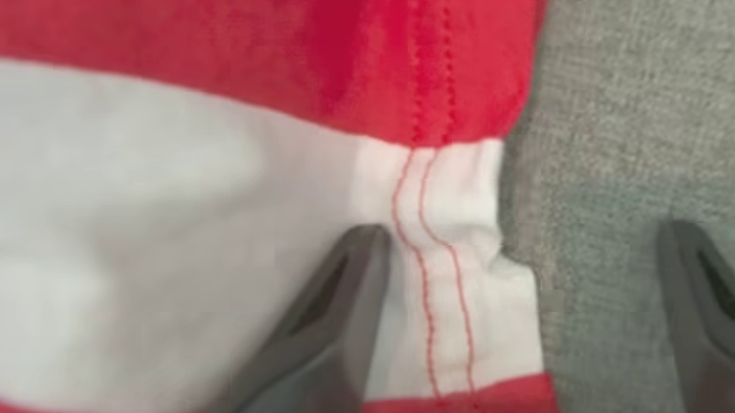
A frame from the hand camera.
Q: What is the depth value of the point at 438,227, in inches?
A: 4.0 in
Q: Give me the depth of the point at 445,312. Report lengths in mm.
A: 101 mm
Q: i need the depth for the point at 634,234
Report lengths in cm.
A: 9.5 cm
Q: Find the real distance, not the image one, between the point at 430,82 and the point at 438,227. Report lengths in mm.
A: 21 mm
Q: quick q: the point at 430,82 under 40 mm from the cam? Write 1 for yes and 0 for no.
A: 0
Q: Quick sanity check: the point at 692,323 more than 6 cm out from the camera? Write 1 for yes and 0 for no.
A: 1
